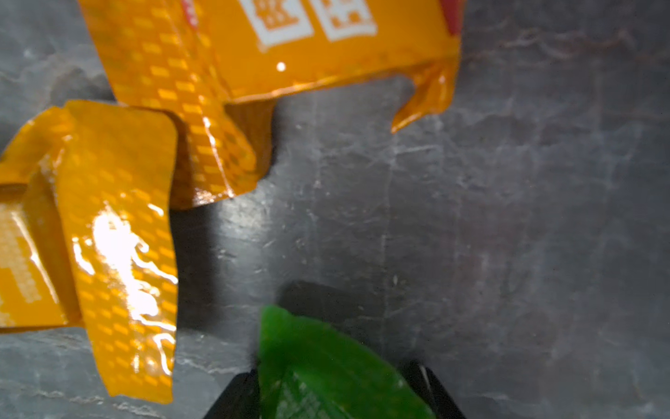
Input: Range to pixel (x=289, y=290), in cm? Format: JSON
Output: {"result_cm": 8.8}
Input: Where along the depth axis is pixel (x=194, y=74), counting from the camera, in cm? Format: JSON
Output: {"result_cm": 6.5}
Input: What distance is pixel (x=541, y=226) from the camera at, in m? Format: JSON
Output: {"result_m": 0.079}
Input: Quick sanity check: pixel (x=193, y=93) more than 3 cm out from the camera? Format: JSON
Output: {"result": true}
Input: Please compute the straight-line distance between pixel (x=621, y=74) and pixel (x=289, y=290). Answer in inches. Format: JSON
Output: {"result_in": 3.6}
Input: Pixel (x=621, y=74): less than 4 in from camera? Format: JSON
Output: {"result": true}
